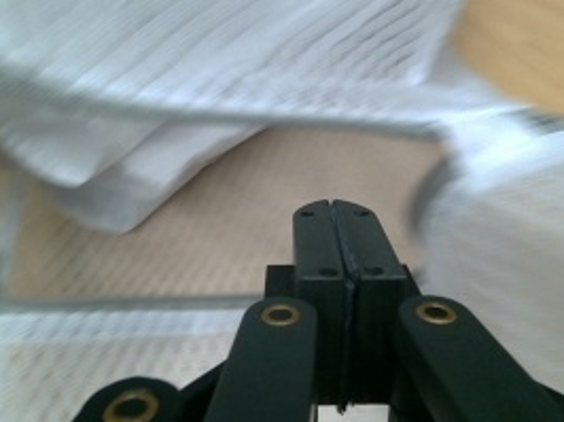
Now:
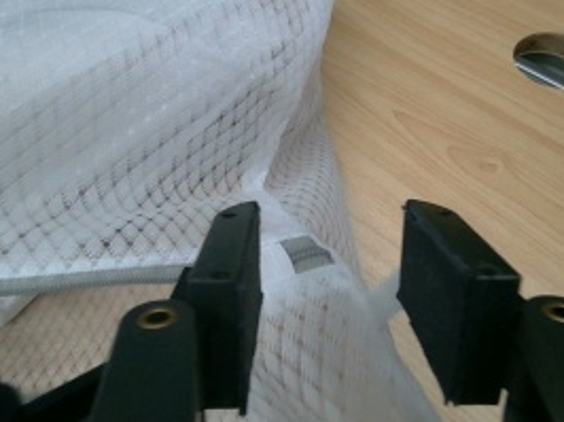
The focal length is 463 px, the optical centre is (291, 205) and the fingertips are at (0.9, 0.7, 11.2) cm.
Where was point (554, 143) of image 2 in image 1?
out of view
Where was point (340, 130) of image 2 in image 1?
[467, 57]
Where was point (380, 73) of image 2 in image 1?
[503, 4]
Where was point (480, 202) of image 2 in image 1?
out of view
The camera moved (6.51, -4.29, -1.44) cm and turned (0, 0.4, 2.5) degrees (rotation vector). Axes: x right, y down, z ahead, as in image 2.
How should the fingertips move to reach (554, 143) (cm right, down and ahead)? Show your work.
Same point in image 1: out of view, so can't triangulate
Estimated depth ≈ 26.0 cm
Right of the camera = (x − centre x) × depth ÷ focal length = (554 − 291) × 26.0 ÷ 463 = 14.8 cm
Down from the camera = (y − centre y) × depth ÷ focal length = (143 − 205) × 26.0 ÷ 463 = -3.5 cm
From the fingertips = (right, down, depth) − fingertips = (14.8, -3.5, 26.0) − (0.9, 0.7, 11.2) = (13.9, -4.2, 14.8) cm
If I closed now, would that point be between the fingertips? no
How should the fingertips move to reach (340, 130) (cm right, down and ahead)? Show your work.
Same point in image 1: (467, 57)
Lens distortion: small
Without the rotation = (467, 57) rotated by (0, -0.4, -2.5) degrees = (457, 50)
Disparity in x = 457 − 340 = 117 px
Pixels from centre = 457 − 291 = 166 px
Depth = (focal length × move right − pixels from centre × move ahead) ÷ disparity = (463 × 6.51 − 166 × (-1.44)) ÷ 117 = (3014.13 − (-239.04)) ÷ 117 = 3253.17 ÷ 117 = 27.8 cm
Right of the camera = (x − centre x) × depth ÷ focal length = (340 − 291) × 27.8 ÷ 463 = 2.9 cm
Down from the camera = (y − centre y) × depth ÷ focal length = (130 − 205) × 27.8 ÷ 463 = -4.5 cm
From the fingertips = (right, down, depth) − fingertips = (2.9, -4.5, 27.8) − (0.9, 0.7, 11.2) = (2.0, -5.2, 16.6) cm
If I closed now, would that point be between the fingertips? no
